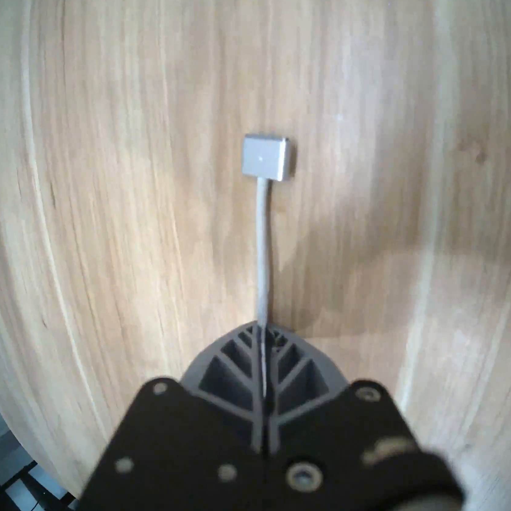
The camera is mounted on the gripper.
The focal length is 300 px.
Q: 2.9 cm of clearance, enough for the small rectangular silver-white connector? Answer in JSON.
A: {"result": true}
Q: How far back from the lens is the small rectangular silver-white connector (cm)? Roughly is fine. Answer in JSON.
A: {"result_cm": 10}
